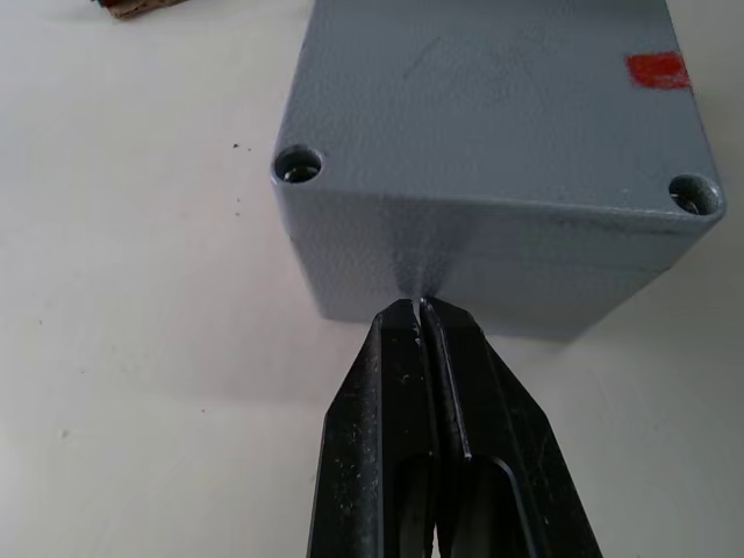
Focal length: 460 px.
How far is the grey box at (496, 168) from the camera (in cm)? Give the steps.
Real span ≈ 7.1 cm
Edges: (272, 168), (714, 168)
Span in the image = 714 - 272 = 442 px
Distance = focal length × real span / span in the image = 460 × 7.1 / 442 = 7.4 cm
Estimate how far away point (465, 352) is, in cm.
7.6
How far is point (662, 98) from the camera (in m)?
0.08
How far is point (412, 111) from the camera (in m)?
0.08
